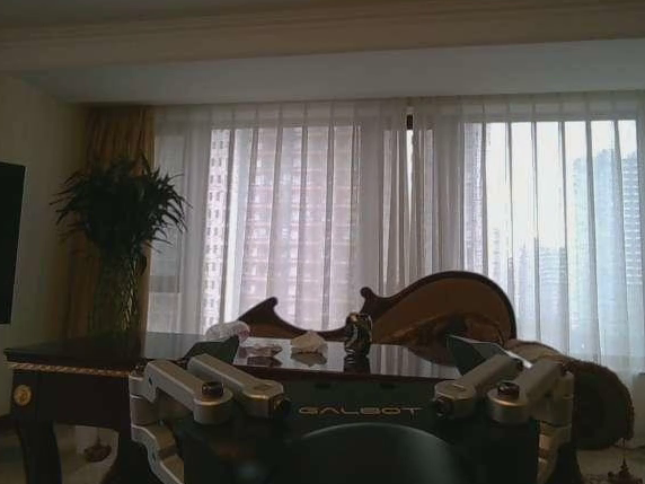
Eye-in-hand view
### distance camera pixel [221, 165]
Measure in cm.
about 339.8 cm

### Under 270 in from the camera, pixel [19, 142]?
yep

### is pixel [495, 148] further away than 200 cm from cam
yep

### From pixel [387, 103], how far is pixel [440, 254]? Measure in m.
about 1.171 m

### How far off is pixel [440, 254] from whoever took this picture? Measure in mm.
about 3088 mm

